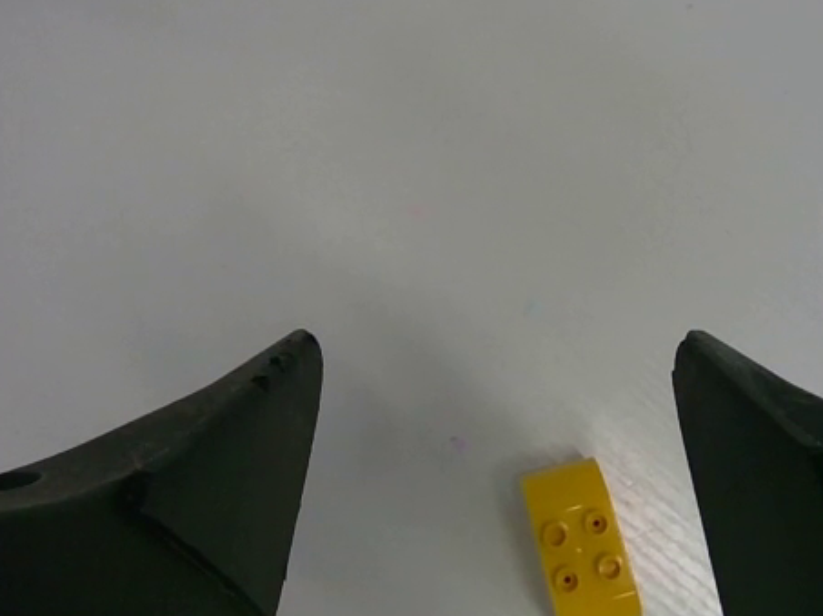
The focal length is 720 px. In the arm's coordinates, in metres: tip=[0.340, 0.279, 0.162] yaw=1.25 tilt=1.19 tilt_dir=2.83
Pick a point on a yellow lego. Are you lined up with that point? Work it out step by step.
Yellow lego: pixel (567, 500)
Where the gripper would land, going straight down: (511, 427)
Error right in the picture ≈ 0.021 m
Error up in the picture ≈ -0.030 m
Picture right, in the arm's axes = (cos(yaw), sin(yaw)) = (cos(1.25), sin(1.25)) = (0.315, 0.949)
Picture up, in the arm's axes = (-sin(yaw), cos(yaw)) = (-0.949, 0.315)
Move = error right * picture right + error up * picture up = 0.021 * (0.315, 0.949) + (-0.030) * (-0.949, 0.315) = (0.035, 0.010) m
New position = tip + move = (0.340, 0.279) + (0.035, 0.010) = (0.375, 0.289) m
Length of the move = sqrt(0.035^2 + 0.010^2) = 0.036 m
Lined up (within 0.02 m)? 0.036 >= 0.02, so no
